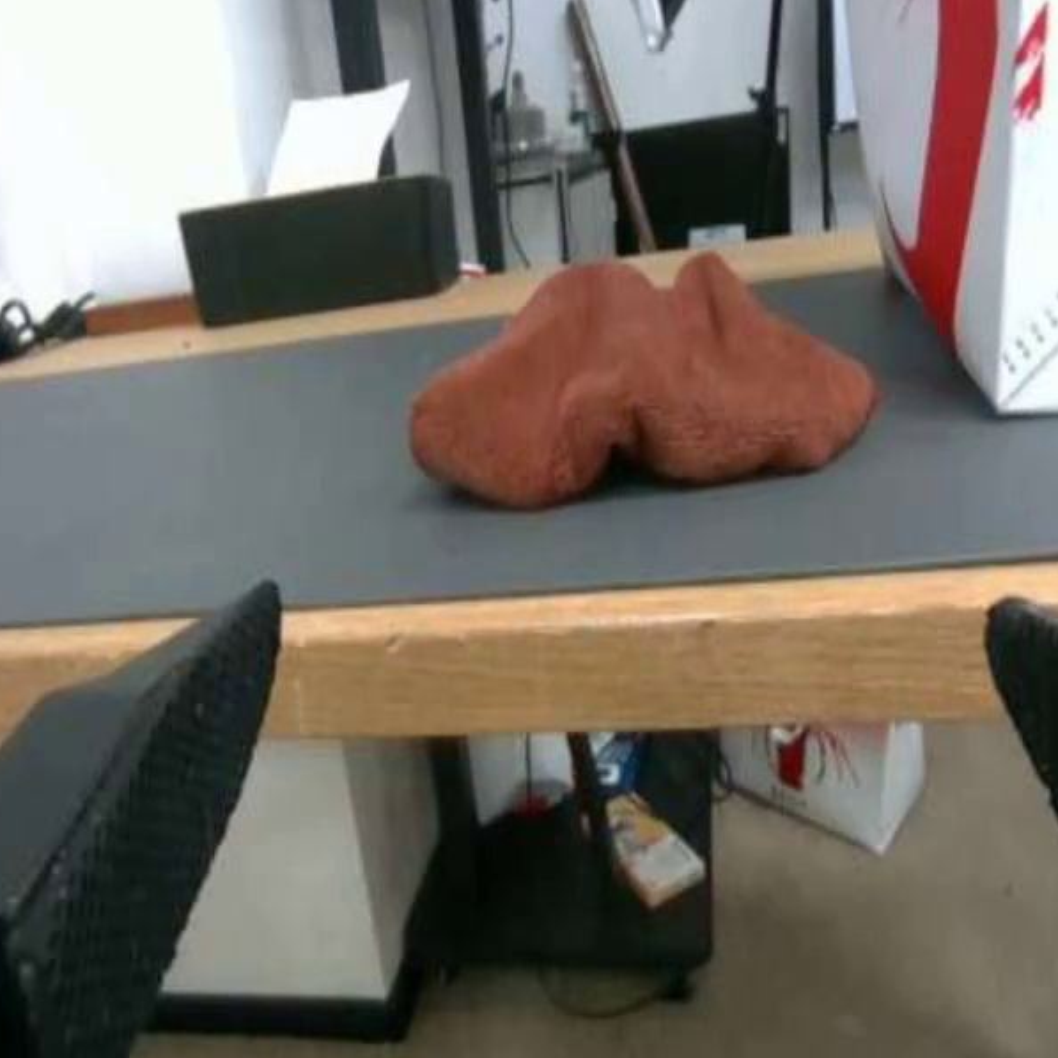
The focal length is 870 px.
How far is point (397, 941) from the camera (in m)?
1.183
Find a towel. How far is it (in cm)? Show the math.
Location: (644, 383)
Endpoints: (414, 406), (837, 348)
Apparent size = sqrt((837 - 414)**2 + (406 - 348)**2) = 427 px
True size ~ 13.3 cm
Distance = focal length * true size / apparent size = 870 * 13.3 / 427 = 27.1 cm
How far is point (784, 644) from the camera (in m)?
0.190
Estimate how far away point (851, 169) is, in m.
2.533
